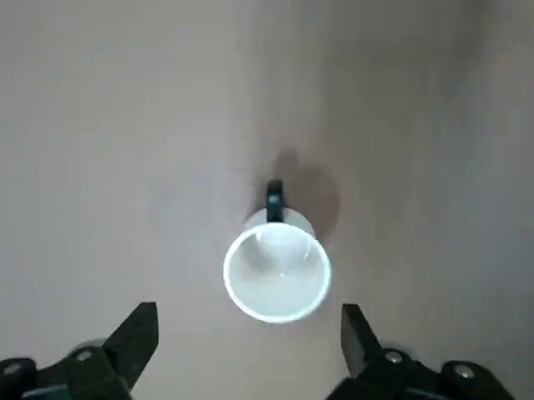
Determine whether the gripper is lined up with the white mug at column 277, row 274 to a tolerance of 3cm.
[A] Yes [B] No
[B]

Tell me the horizontal and vertical moves to align the end effector with the black handle at column 275, row 203.
[A] right 1.2cm and up 3.3cm [B] right 1.2cm and down 3.3cm
[A]

How far is it, along the gripper's heading, from the fingertips to the black handle at column 275, row 203?
[A] 4.1cm [B] 14.6cm [C] 27.8cm [D] 7.7cm
[B]

Is the white mug at column 277, row 274 still farther away than 32cm along the line the tool tip is pointing?
[A] Yes [B] No
[B]

